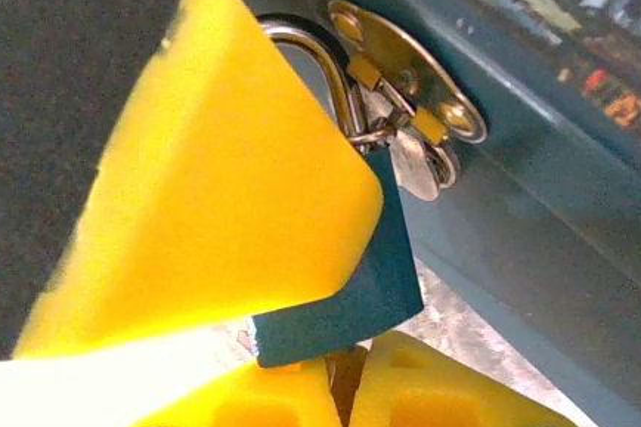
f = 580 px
The move that takes the tool tip to the teal padlock at (x=361, y=288), in its own frame, is 2 millimeters right, 23 millimeters up and 9 millimeters back.
The lateral move that lines the hand up with the thin dark key at (x=341, y=377) is 1 millimeter left.
